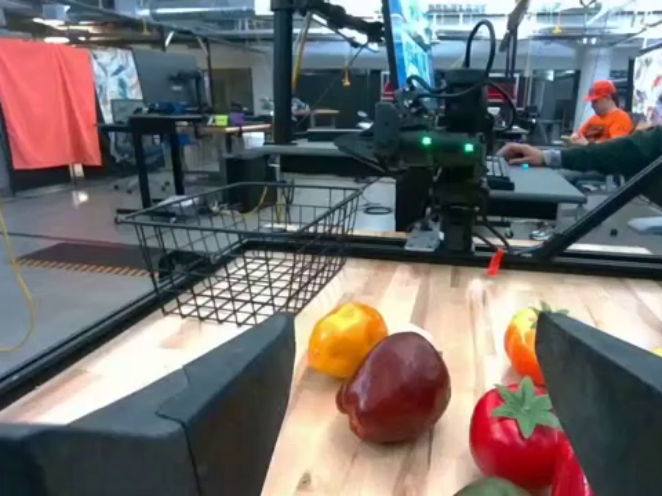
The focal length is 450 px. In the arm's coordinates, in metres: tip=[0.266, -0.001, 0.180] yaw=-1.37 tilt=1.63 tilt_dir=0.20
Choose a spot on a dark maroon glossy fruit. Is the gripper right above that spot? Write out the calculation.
Dark maroon glossy fruit: pixel (395, 389)
Spot straight below the gripper: below the picture
Gap right in the picture ≈ 0.007 m
Gap up in the picture ≈ 0.181 m
Picture right, in the arm's axes = (cos(yaw), sin(yaw)) = (cos(-1.37), sin(-1.37)) = (0.199, -0.980)
Picture up, in the arm's axes = (-sin(yaw), cos(yaw)) = (0.980, 0.199)
Move = gap right × picture right + gap up × picture up = 0.007 × (0.199, -0.980) + 0.181 × (0.980, 0.199) = (0.179, 0.029) m
Target = tip + move = (0.266, -0.001) + (0.179, 0.029) = (0.445, 0.028) m
Length of the move = √(0.179² + 0.029²) = 0.181 m
Lined up (within 0.02 m)? 0.181 ≥ 0.02, so no
